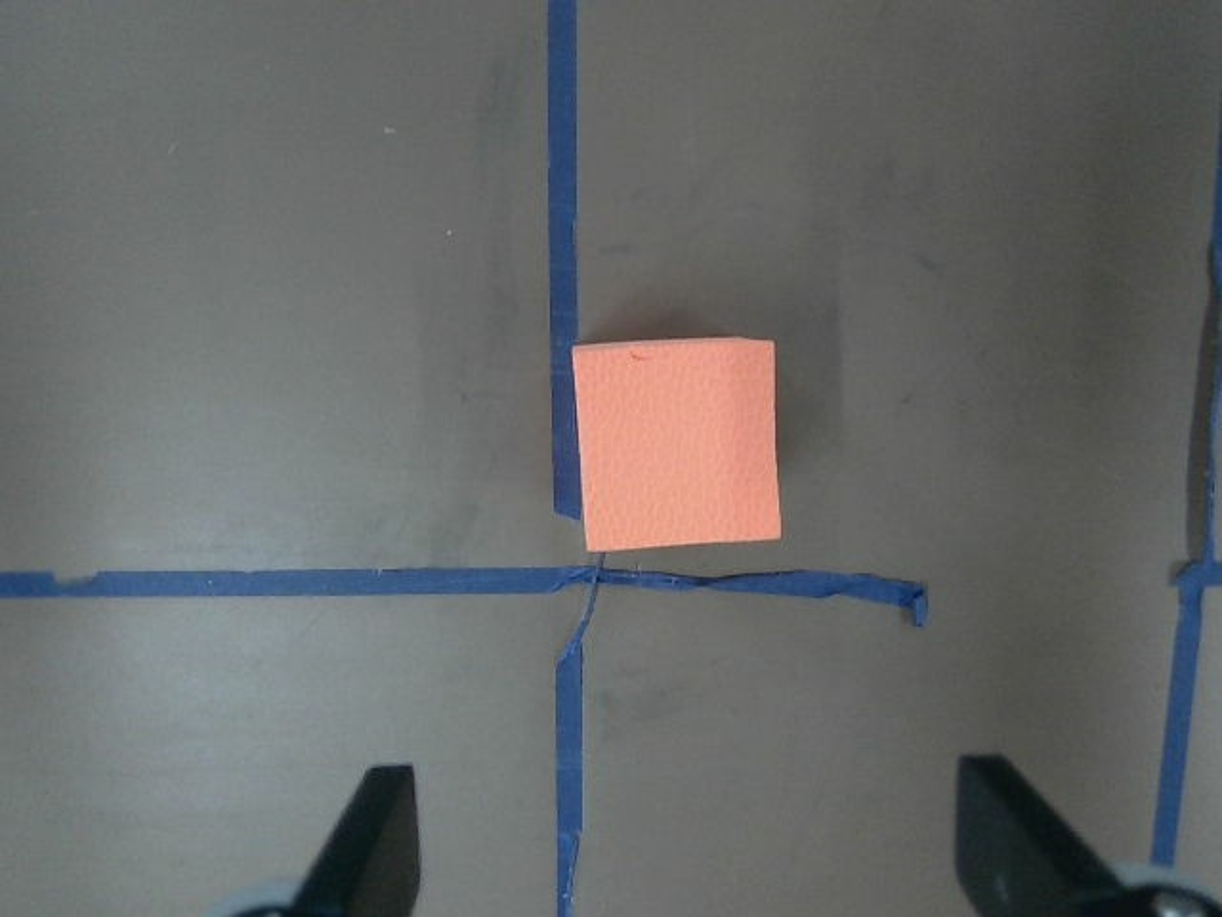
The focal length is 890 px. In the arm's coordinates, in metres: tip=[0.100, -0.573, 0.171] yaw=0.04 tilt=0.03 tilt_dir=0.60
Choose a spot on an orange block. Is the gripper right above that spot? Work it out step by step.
Orange block: pixel (676, 415)
Spot straight below the gripper: (638, 568)
Offset right in the picture ≈ 0.009 m
Offset up in the picture ≈ 0.060 m
Picture right, in the arm's axes = (cos(yaw), sin(yaw)) = (cos(0.04), sin(0.04)) = (0.999, 0.040)
Picture up, in the arm's axes = (-sin(yaw), cos(yaw)) = (-0.040, 0.999)
Move = offset right × picture right + offset up × picture up = 0.009 × (0.999, 0.040) + 0.060 × (-0.040, 0.999) = (0.007, 0.060) m
Goal = tip + move = (0.100, -0.573) + (0.007, 0.060) = (0.107, -0.513) m
Distance to move = √(0.007² + 0.060²) = 0.060 m
Lined up (within 0.02 m)? 0.060 ≥ 0.02, so no
